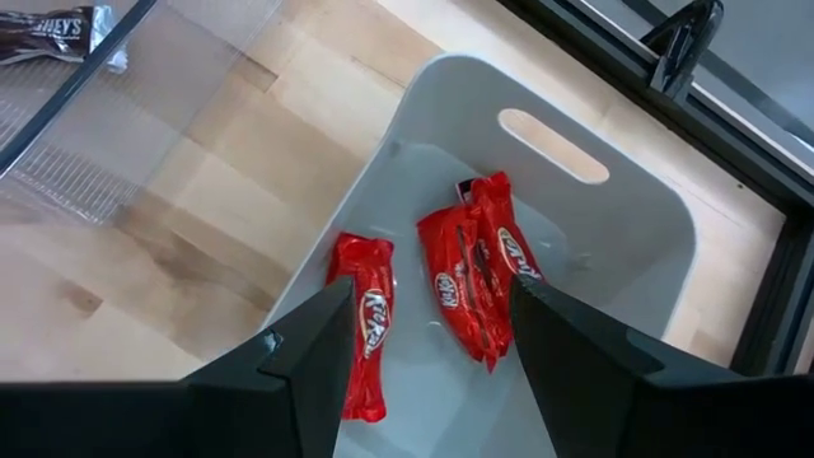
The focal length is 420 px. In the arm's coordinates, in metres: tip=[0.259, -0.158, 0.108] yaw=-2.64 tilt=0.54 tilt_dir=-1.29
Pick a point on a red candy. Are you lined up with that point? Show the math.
Red candy: pixel (363, 255)
Spot straight below the gripper: (398, 298)
Offset right in the picture ≈ -0.021 m
Offset up in the picture ≈ 0.020 m
Picture right, in the arm's axes = (cos(yaw), sin(yaw)) = (cos(-2.64), sin(-2.64)) = (-0.877, -0.481)
Picture up, in the arm's axes = (-sin(yaw), cos(yaw)) = (0.481, -0.877)
Move = offset right × picture right + offset up × picture up = -0.021 × (-0.877, -0.481) + 0.020 × (0.481, -0.877) = (0.028, -0.007) m
Goal = tip + move = (0.259, -0.158) + (0.028, -0.007) = (0.287, -0.165) m
Distance to move = √(0.028² + (-0.007)²) = 0.029 m
Lined up (within 0.02 m)? 0.029 ≥ 0.02, so no
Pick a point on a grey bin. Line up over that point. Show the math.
Grey bin: pixel (608, 230)
Spot straight below the gripper: (398, 298)
Offset right in the picture ≈ 0.099 m
Offset up in the picture ≈ 0.033 m
Picture right, in the arm's axes = (cos(yaw), sin(yaw)) = (cos(-2.64), sin(-2.64)) = (-0.877, -0.481)
Picture up, in the arm's axes = (-sin(yaw), cos(yaw)) = (0.481, -0.877)
Move = offset right × picture right + offset up × picture up = 0.099 × (-0.877, -0.481) + 0.033 × (0.481, -0.877) = (-0.071, -0.077) m
Goal = tip + move = (0.259, -0.158) + (-0.071, -0.077) = (0.188, -0.235) m
Distance to move = √((-0.071)² + (-0.077)²) = 0.105 m
Lined up to begin with (within 0.02 m)? 0.105 ≥ 0.02, so no
